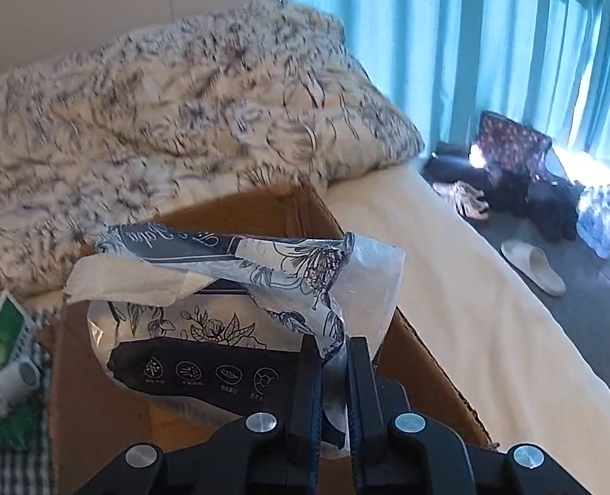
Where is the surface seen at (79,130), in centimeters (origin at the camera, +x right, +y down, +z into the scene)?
(-44.0, -22.5, 63.7)

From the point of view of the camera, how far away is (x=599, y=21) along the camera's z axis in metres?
1.247

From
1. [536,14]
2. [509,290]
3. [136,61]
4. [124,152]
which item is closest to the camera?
[509,290]

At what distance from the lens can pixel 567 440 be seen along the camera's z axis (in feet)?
0.851

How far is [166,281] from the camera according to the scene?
0.122 metres

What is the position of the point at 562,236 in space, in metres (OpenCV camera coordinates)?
(1.041, -0.044, 1.329)

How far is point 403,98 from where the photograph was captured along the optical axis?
1405 mm

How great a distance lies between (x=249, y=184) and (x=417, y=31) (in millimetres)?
1131

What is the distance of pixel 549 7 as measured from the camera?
4.004 ft

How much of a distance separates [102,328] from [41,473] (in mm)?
317

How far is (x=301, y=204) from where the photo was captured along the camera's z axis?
13.22 inches

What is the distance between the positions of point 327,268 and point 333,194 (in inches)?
16.94

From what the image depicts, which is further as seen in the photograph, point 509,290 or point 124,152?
point 124,152

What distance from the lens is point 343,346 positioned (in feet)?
0.377

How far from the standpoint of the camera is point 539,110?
5.236 ft

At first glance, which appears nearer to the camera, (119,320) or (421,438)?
(421,438)

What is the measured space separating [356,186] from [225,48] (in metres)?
0.341

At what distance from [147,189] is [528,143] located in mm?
1674

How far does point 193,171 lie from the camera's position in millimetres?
511

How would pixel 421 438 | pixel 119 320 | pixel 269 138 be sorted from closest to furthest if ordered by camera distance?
pixel 421 438, pixel 119 320, pixel 269 138

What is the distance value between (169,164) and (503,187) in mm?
1345

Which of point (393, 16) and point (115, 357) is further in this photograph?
point (393, 16)

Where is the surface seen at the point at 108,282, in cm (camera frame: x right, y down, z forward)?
(-7.0, 1.2, 12.5)
